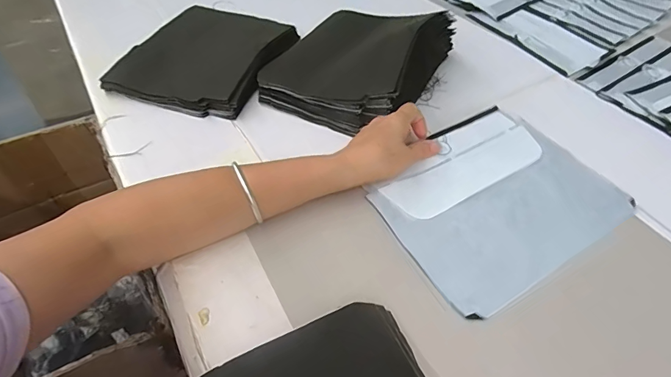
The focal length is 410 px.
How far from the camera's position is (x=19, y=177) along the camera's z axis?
583mm

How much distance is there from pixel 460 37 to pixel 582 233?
406mm

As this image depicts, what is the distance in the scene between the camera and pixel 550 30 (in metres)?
0.69

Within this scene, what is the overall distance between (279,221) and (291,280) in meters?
0.07

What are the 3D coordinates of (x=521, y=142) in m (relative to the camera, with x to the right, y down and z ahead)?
(0.222, -0.055, 0.488)

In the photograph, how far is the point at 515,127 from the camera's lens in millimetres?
507

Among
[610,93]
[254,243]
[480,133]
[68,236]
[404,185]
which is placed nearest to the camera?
[68,236]

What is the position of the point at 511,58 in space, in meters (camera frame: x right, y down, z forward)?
(0.283, -0.210, 0.657)

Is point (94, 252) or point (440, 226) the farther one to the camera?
point (440, 226)

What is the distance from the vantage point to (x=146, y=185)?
13.38 inches

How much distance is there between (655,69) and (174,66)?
2.421ft

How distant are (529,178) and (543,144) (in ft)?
0.22

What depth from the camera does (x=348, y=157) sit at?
40.1 cm

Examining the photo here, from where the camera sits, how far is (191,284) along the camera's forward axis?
35.6 centimetres

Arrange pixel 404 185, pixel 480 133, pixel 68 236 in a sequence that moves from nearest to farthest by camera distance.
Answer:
pixel 68 236 → pixel 404 185 → pixel 480 133

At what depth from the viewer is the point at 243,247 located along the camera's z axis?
1.248 ft

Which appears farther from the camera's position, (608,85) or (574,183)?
(608,85)

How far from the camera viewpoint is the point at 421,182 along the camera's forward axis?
1.452 feet

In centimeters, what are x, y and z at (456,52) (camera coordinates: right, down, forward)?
(19.3, -21.7, 64.9)

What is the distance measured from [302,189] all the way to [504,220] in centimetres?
20.7

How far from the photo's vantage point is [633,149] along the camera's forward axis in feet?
1.68

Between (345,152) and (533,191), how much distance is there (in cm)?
20.9
